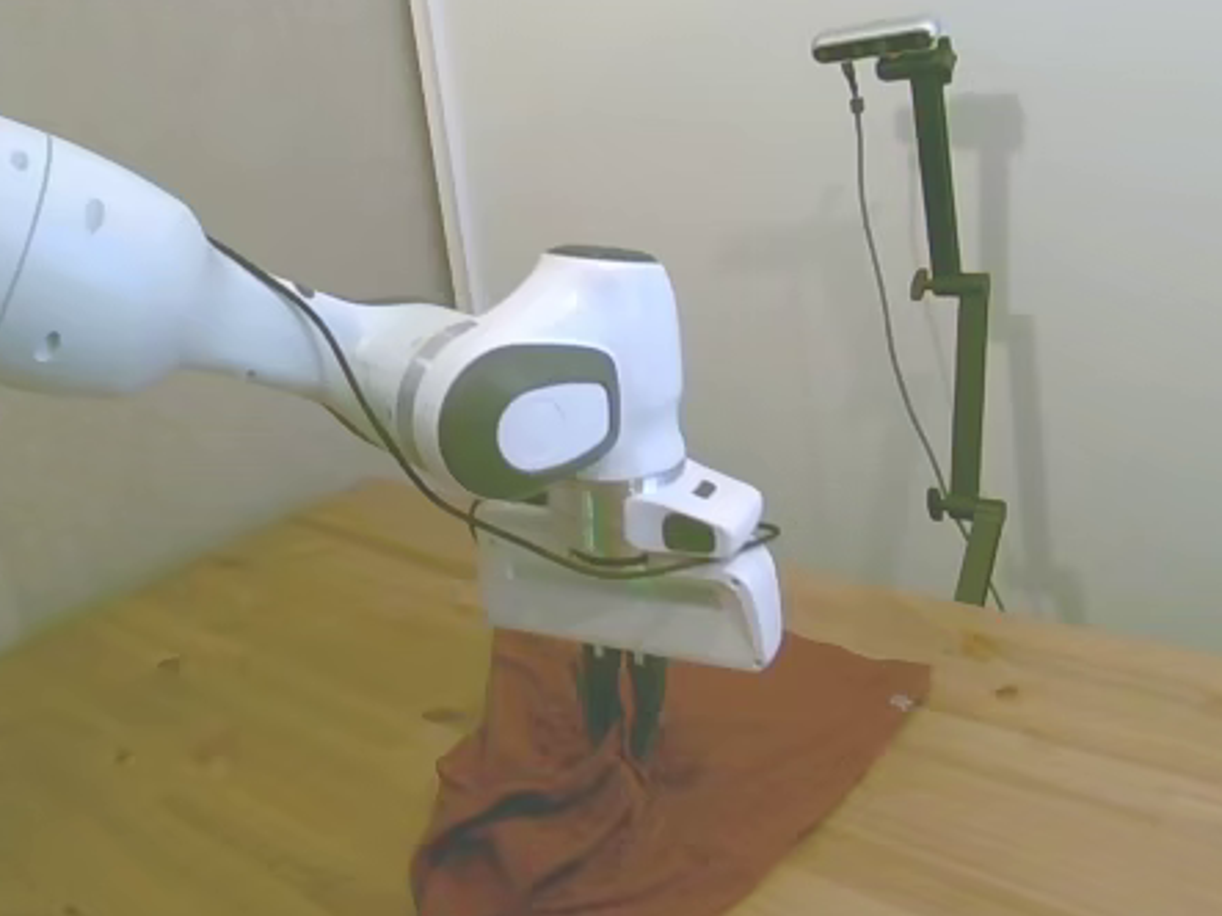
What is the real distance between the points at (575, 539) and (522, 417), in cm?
12.0
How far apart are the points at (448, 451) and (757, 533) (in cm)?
21.0
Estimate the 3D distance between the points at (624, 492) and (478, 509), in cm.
13.2
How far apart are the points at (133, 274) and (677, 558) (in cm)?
34.9
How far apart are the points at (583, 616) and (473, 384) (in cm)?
21.1
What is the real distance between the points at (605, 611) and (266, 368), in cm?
25.8
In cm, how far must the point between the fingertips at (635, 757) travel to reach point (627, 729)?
2.4
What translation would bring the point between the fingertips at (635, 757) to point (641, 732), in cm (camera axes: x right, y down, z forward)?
0.2, -2.4, -2.1
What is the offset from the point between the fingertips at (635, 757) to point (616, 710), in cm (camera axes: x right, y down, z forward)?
-1.4, -3.7, -1.7
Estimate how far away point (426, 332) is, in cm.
61.4
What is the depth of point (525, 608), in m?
0.71
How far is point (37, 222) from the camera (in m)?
0.43
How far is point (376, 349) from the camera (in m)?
0.64
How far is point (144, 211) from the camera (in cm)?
45.9
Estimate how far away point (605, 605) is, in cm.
68.6
